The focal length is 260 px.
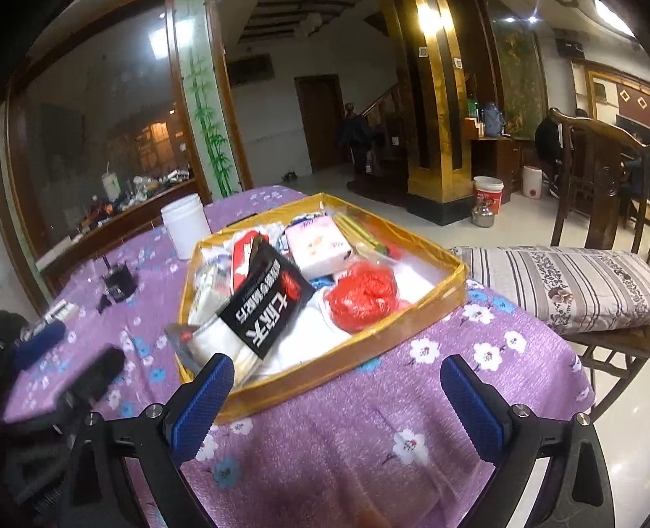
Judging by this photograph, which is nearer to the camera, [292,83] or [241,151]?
[241,151]

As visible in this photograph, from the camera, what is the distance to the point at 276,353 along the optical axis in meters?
0.190

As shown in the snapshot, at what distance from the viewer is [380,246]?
0.235 m

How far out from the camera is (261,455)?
0.122 m

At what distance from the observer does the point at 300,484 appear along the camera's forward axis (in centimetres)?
10.3

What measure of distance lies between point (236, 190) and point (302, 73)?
3.815 m

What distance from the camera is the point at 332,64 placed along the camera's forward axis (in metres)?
3.781

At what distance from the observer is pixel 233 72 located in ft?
10.787

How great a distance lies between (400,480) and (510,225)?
7.919 ft

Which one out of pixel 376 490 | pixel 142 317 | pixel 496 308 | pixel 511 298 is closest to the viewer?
pixel 376 490

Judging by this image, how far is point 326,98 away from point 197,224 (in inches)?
189.45

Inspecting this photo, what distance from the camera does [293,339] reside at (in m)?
0.197

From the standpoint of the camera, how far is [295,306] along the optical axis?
20.0 centimetres

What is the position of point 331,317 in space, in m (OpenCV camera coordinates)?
(0.005, 0.042, 0.200)

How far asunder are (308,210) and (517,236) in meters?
2.034

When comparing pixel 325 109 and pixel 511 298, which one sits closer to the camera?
pixel 511 298

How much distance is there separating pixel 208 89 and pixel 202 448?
1.591 meters

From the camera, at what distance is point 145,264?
47.0 cm

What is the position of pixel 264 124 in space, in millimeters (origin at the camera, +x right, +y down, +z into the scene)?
(-1071, -2431, 3956)

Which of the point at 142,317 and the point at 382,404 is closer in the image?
the point at 382,404

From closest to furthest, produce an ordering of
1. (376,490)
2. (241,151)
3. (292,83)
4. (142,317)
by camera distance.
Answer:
(376,490), (142,317), (241,151), (292,83)

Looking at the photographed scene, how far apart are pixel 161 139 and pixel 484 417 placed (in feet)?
5.295

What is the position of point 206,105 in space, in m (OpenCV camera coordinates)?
(-0.674, -0.902, 1.148)
